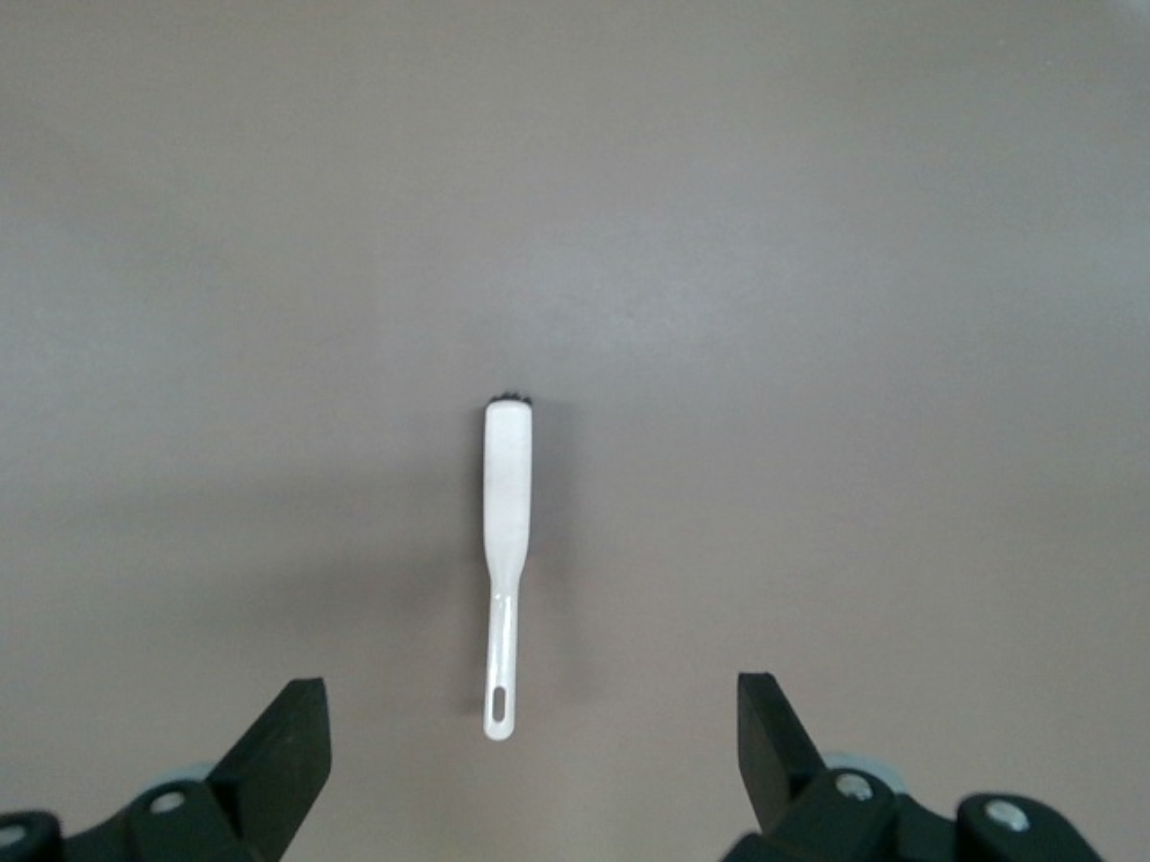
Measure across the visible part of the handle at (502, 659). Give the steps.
Real size ≈ 11.8 cm
Edge pixels: (498, 739), (506, 594)
Size in the image = √((506 - 498)² + (739 - 594)²) = 145 px
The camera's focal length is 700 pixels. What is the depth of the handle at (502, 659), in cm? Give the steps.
Depth = focal length · real size / size in the image = 700 · 11.8 / 145 = 57.0 cm
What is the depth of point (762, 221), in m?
0.616
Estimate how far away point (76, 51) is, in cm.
56.8
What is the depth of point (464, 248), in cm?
60.3
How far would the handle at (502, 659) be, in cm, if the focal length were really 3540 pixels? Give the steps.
Depth = focal length · real size / size in the image = 3540 · 11.8 / 145 = 288.1 cm
